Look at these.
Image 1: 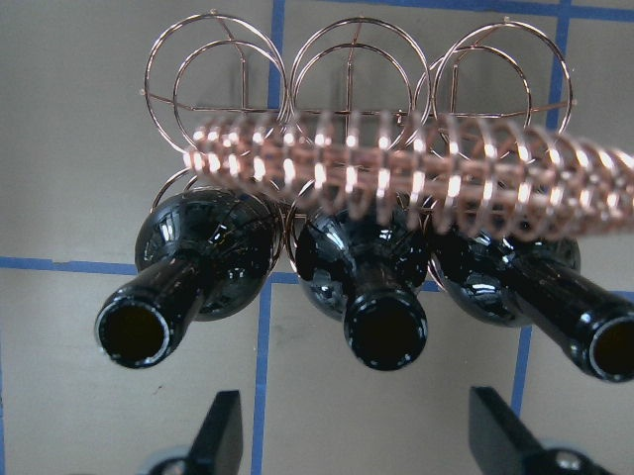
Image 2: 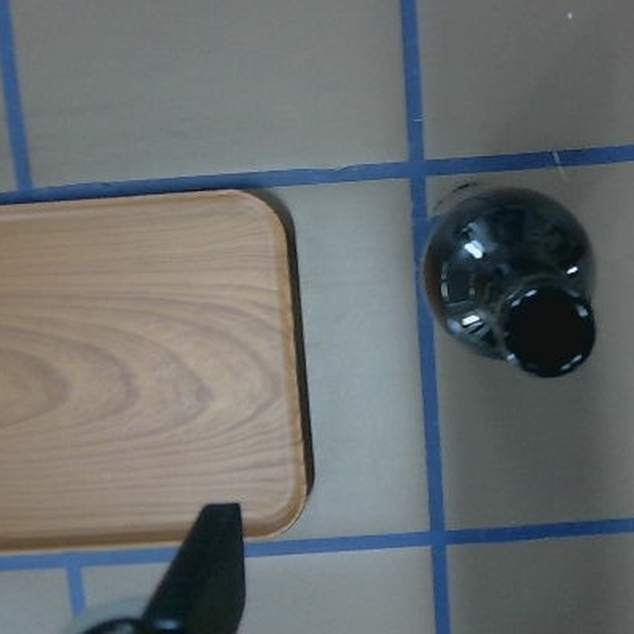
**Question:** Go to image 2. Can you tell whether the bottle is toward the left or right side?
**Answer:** Right.

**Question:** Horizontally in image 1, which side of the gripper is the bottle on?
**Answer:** Left.

